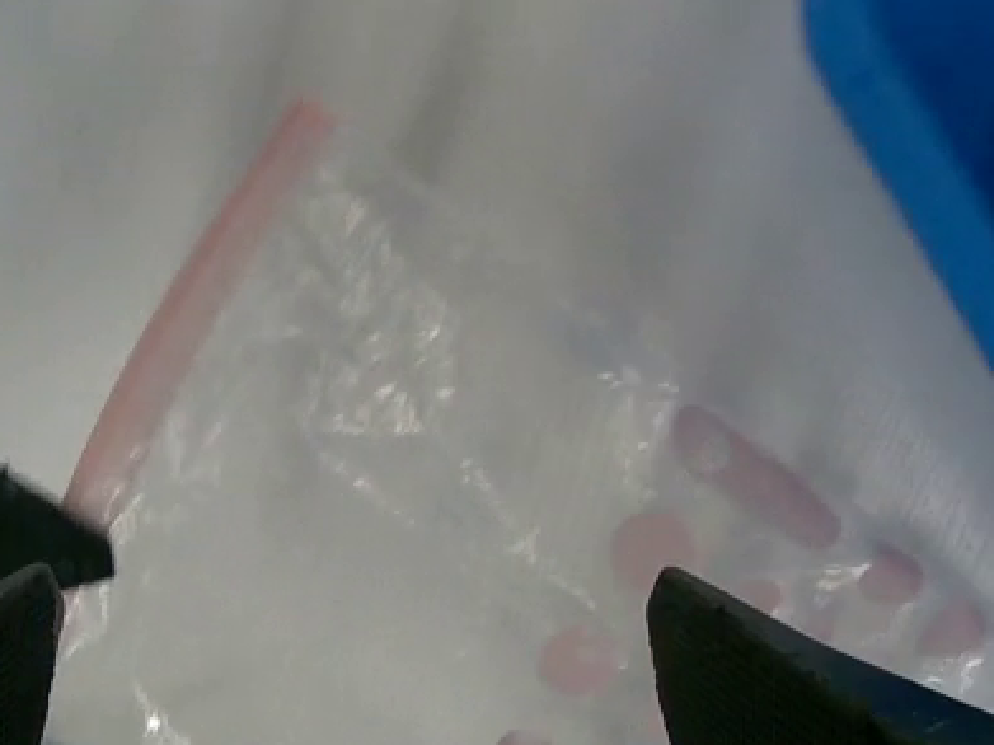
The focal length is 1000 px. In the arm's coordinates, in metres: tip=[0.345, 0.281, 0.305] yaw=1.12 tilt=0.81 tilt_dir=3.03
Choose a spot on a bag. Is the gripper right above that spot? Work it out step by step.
Bag: at (497, 626)
Going straight down, the gripper lands at: (591, 412)
Gap right in the picture ≈ -0.042 m
Gap up in the picture ≈ -0.100 m
Picture right, in the arm's axes = (cos(yaw), sin(yaw)) = (cos(1.12), sin(1.12)) = (0.436, 0.900)
Picture up, in the arm's axes = (-sin(yaw), cos(yaw)) = (-0.900, 0.436)
Move = gap right · picture right + gap up · picture up = -0.042 · (0.436, 0.900) + (-0.100) · (-0.900, 0.436) = (0.072, -0.081) m
Goal = tip + move = (0.345, 0.281) + (0.072, -0.081) = (0.417, 0.200) m
Distance to move = √(0.072² + (-0.081)²) = 0.108 m
Lined up (within 0.02 m)? 0.108 ≥ 0.02, so no
